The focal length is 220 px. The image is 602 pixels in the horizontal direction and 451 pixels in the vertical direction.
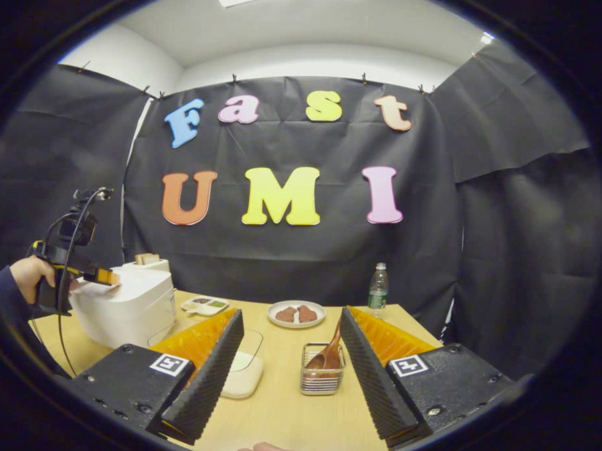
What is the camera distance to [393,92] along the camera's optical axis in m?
0.930

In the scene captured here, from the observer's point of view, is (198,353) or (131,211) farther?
(131,211)

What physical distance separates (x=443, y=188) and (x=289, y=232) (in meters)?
0.795

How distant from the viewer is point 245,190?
933 millimetres

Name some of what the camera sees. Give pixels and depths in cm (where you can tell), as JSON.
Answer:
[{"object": "small divided tray", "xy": [204, 306], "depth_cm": 65.7}, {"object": "cooker", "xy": [126, 307], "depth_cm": 27.3}, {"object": "wire chopstick holder", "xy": [321, 378]}, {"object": "wooden table", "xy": [277, 421]}, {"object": "wooden spoon", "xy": [331, 349], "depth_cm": 31.6}, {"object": "water bottle", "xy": [376, 287]}]

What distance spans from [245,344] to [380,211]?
2.535ft

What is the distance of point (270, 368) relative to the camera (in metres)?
0.352

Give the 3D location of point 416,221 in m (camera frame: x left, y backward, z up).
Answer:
(-0.533, -0.855, 0.023)

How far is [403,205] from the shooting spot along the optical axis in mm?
864

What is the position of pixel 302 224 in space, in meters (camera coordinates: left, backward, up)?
(-0.006, -0.905, 0.006)

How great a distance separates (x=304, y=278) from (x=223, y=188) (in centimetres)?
60.0

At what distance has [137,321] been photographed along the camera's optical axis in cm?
29.4

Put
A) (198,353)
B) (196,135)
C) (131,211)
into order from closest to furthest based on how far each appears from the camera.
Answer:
(198,353)
(131,211)
(196,135)

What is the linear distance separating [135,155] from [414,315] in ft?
5.796

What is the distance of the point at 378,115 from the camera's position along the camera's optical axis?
0.922m

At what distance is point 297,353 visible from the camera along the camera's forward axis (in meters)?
0.422

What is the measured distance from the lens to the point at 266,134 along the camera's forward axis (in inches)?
37.28
